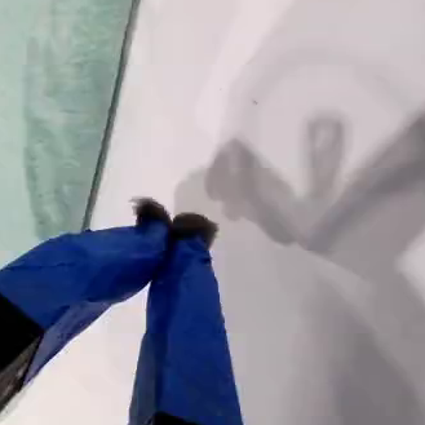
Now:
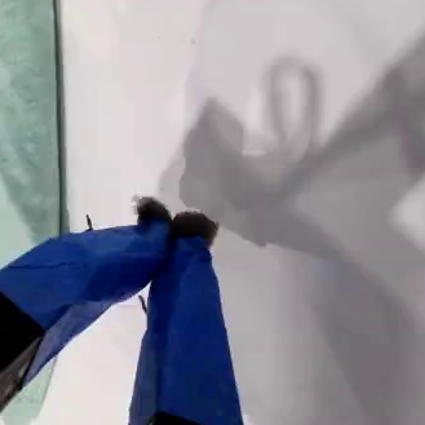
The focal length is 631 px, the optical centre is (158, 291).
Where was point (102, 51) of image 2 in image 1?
[162, 85]
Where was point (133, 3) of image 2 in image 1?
[205, 49]
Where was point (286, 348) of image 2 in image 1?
[291, 408]
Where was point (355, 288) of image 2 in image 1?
[374, 369]
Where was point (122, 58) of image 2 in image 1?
[181, 98]
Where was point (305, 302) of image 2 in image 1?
[320, 371]
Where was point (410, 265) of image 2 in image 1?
out of view
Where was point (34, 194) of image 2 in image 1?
[59, 204]
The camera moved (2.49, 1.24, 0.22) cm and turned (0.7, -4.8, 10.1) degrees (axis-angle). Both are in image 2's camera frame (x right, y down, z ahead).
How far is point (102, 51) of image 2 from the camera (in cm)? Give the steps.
In image 1: (162, 85)
Lens distortion: small
With the camera's turn undone = (162, 85) rotated by (-0.7, 4.8, -10.1) degrees = (179, 91)
Shift in x = 179 - 102 = 77 px
Pixels from centre = 179 - 158 = 21 px
Depth = (focal length · move right - pixels from centre · move ahead) / shift = (631 · 2.49 - 21 · 0.22) / 77 = (1571.19 - 4.62) / 77 = 1566.57 / 77 = 20.3 cm
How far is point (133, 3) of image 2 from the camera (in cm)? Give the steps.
In image 1: (205, 49)
Lens distortion: small
With the camera's turn undone = (205, 49) rotated by (-0.7, 4.8, -10.1) degrees = (215, 47)
Shift in x = 215 - 133 = 82 px
Pixels from centre = 215 - 158 = 57 px
Depth = (focal length · move right - pixels from centre · move ahead) / shift = (631 · 2.49 - 57 · 0.22) / 82 = (1571.19 - 12.54) / 82 = 1558.65 / 82 = 19.0 cm
